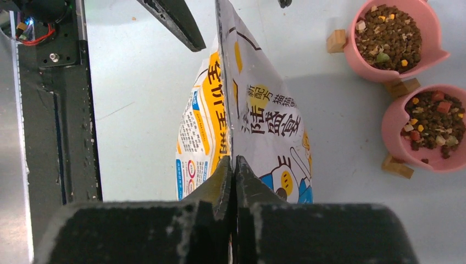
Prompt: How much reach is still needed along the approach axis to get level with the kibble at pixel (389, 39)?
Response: 25.4 centimetres

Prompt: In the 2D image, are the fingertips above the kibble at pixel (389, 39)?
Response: no

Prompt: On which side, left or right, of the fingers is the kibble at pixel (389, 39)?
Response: right

